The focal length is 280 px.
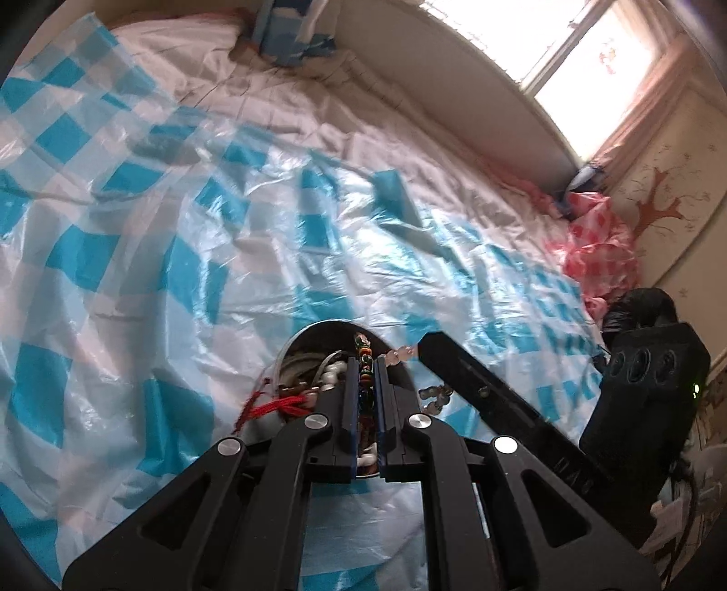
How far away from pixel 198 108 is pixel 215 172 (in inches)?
7.29

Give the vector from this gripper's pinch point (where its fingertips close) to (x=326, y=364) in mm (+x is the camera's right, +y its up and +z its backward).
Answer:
(-20, -6, -32)

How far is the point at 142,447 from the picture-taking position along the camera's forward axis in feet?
0.32

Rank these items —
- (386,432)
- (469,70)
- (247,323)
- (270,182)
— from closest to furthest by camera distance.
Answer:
(386,432) → (247,323) → (270,182) → (469,70)

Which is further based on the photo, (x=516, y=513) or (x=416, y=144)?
(x=416, y=144)

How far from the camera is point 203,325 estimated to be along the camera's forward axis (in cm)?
16.1

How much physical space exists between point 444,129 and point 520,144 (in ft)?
1.32

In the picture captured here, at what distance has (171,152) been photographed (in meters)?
0.23

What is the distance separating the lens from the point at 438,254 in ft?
1.37

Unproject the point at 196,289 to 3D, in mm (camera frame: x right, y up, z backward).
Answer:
(-114, 5, -169)

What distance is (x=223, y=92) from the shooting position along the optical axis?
0.36 metres

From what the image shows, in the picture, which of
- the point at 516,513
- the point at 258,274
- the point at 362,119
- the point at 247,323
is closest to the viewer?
the point at 516,513

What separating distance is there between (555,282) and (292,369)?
817mm

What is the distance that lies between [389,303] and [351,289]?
4.4 centimetres

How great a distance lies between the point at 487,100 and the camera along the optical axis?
80.6 centimetres

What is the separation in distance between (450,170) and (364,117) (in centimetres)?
27.7

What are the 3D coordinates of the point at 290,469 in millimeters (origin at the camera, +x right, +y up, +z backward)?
(-17, -41, -55)

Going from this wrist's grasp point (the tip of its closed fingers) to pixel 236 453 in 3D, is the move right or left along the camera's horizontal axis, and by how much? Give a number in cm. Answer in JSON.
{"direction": "left", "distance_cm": 3.2}

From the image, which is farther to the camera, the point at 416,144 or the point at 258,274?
the point at 416,144

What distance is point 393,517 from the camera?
0.15m

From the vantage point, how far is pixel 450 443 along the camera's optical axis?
0.07 m

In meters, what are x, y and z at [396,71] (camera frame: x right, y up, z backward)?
(0.118, 0.753, -0.714)

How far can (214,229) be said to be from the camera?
0.698 feet

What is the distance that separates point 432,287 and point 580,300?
725 millimetres

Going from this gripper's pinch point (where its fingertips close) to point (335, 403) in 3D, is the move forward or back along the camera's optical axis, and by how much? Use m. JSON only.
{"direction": "back", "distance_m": 0.041}

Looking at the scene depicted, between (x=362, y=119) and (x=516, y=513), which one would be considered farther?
(x=362, y=119)

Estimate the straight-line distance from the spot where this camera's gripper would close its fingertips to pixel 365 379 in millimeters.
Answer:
15
